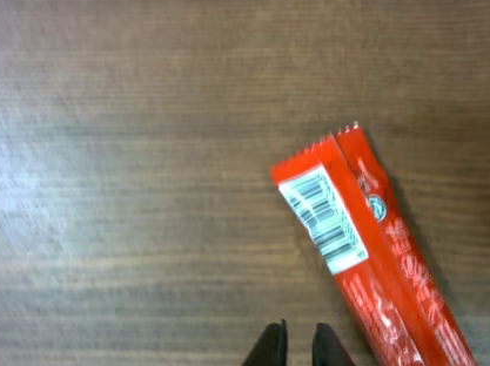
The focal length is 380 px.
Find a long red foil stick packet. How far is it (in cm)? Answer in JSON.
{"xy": [333, 180], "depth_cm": 12.2}
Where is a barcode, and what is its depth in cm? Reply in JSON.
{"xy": [309, 191], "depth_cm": 12.2}
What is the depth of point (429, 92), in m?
0.13
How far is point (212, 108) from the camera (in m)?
0.13
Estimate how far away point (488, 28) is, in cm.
13.6
